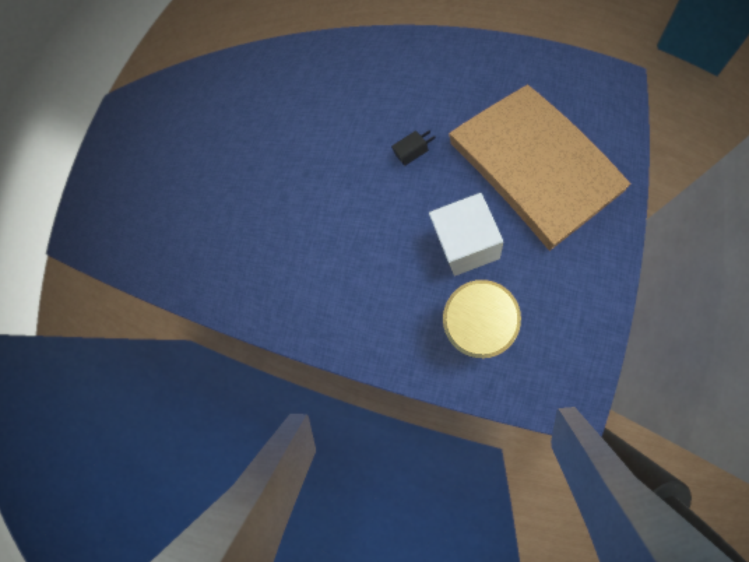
The remaining forward travel before the fingers are even with the can at <481, 319> is 21.0 centimeters.
The hand is nearer to either the charger at <411, 147> or the block at <467, 234>, and that one is the block.
For pointing at the box at <540, 164>, the required shift in the wrist image is up.
Your fingertips get to point <554, 126> if you move the hand 16.9 centimeters right, 20.3 centimeters up and 36.2 centimeters forward.
